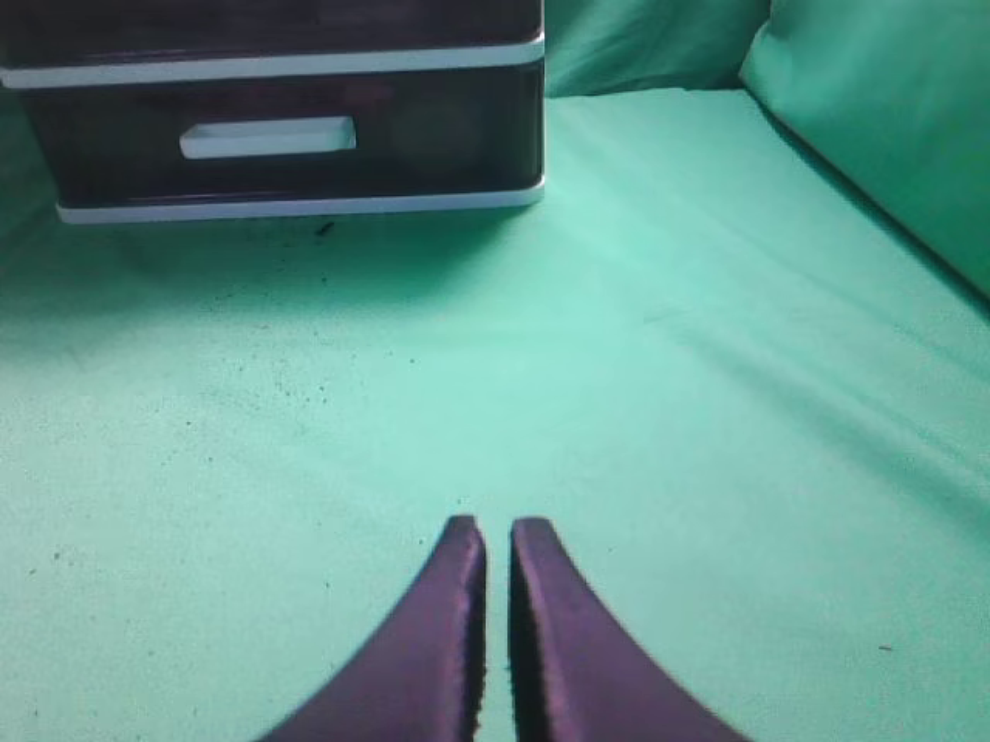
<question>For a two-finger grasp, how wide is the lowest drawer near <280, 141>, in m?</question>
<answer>0.077</answer>
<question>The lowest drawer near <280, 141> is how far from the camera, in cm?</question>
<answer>45.6</answer>
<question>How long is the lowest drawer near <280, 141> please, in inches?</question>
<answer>12.4</answer>
